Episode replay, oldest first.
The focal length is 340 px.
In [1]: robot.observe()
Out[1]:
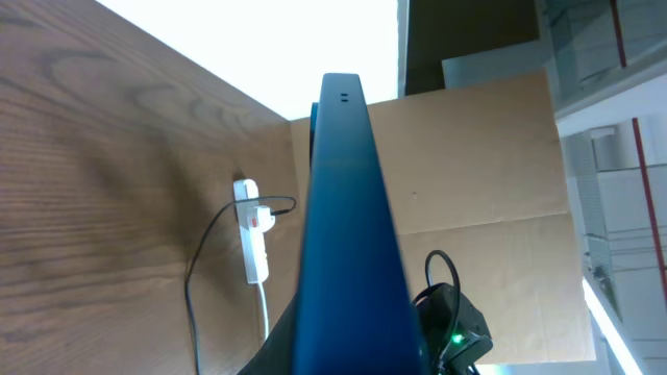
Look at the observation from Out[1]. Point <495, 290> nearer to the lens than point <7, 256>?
no

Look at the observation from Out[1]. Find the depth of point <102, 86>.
The camera is 39.4cm from point <102, 86>.

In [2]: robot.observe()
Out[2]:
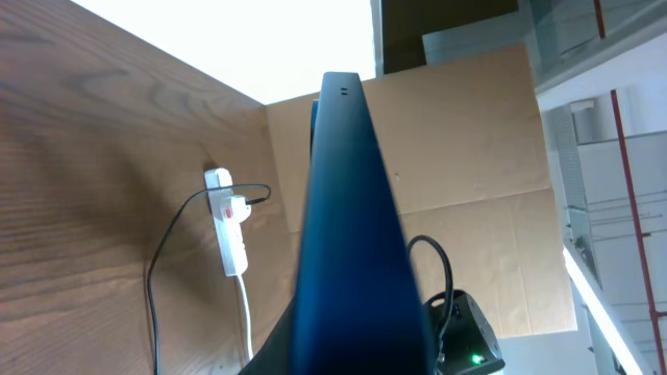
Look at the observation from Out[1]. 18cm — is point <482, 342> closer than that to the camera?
no

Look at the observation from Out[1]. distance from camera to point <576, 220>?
Depth: 315.2cm.

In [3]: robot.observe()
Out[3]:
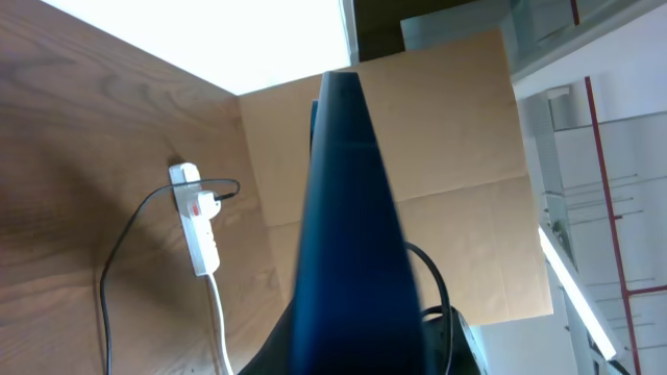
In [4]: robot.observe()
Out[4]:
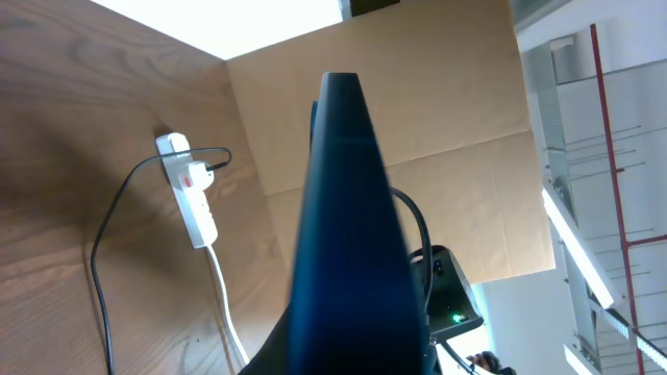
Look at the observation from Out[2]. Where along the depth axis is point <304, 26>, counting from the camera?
Point <304, 26> sits about 61.2cm away.

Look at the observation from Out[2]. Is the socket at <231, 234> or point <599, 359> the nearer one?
Closer: the socket at <231, 234>

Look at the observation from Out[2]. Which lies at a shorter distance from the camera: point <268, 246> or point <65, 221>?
The closer one is point <65, 221>.

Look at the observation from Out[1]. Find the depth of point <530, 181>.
About 94.3cm.

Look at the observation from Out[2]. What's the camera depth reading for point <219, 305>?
It's roughly 60.3cm from the lens.

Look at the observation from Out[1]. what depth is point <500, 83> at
Depth: 95.0cm.

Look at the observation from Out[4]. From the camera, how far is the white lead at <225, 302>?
About 64.2cm.

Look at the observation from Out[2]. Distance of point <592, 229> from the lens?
Somewhere near 277.6cm.

